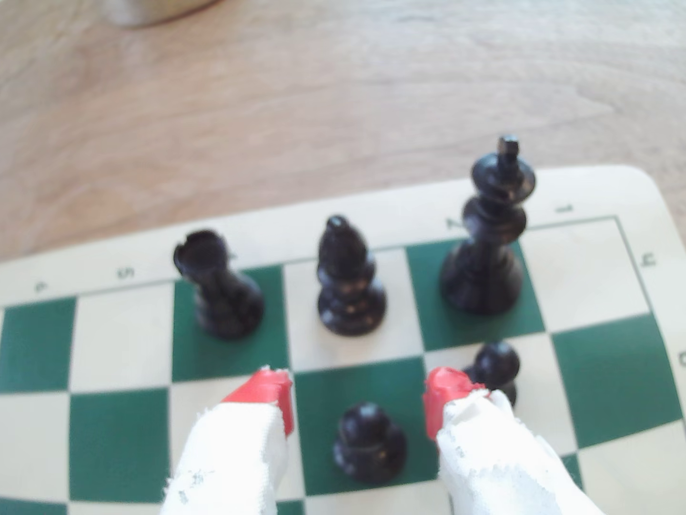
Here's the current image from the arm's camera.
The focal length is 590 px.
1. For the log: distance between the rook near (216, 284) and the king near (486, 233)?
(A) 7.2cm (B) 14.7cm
(A)
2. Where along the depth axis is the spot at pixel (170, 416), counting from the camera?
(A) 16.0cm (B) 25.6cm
(A)
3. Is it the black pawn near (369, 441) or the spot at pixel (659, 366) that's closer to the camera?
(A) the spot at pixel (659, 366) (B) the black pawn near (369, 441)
(B)
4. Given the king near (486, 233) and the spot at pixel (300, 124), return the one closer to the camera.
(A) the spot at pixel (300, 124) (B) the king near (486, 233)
(B)
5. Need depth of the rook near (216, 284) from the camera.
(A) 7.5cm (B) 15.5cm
(B)
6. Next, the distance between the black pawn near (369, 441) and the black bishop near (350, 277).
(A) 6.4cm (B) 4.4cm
(B)
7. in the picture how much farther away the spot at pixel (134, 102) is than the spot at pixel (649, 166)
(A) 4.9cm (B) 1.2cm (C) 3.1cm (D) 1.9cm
(A)
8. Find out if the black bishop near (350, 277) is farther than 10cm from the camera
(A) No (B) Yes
(B)
